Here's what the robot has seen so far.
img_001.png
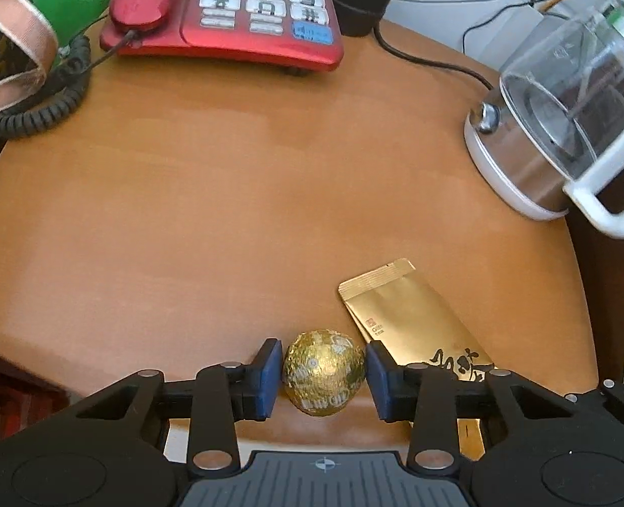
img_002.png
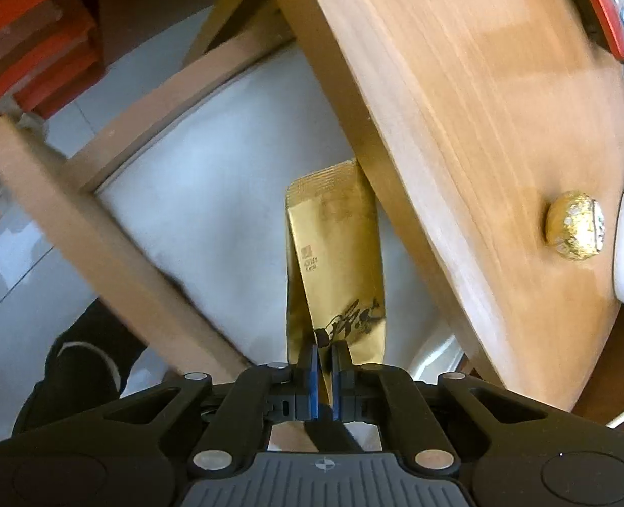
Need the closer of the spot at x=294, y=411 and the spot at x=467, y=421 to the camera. the spot at x=467, y=421
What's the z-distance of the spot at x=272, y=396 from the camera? around 9.5 cm
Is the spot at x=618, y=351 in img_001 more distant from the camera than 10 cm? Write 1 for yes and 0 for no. 1
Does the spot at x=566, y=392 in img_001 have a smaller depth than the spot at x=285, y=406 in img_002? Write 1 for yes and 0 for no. 0
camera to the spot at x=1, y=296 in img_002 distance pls around 60.2 cm
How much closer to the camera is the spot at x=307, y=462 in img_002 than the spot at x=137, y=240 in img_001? 12.7 cm
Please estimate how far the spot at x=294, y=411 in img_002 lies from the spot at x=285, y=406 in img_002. around 0.3 cm
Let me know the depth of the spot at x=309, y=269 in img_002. around 12.6 cm
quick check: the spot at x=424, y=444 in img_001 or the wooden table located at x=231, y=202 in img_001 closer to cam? the spot at x=424, y=444 in img_001
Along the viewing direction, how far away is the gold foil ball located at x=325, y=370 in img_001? around 13.7 cm
